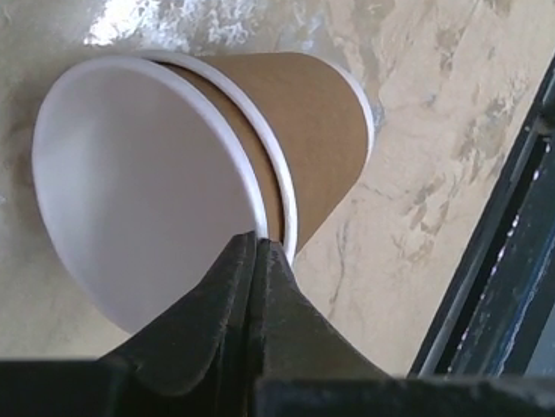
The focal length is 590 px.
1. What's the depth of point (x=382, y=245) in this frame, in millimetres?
around 352 millimetres
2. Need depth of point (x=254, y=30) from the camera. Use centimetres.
around 25.6 centimetres
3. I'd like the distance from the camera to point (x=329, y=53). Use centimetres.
around 28.7 centimetres
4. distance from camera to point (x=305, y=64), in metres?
around 0.215 metres
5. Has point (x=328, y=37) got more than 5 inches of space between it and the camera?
yes
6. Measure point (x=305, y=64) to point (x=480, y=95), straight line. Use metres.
around 0.208 metres
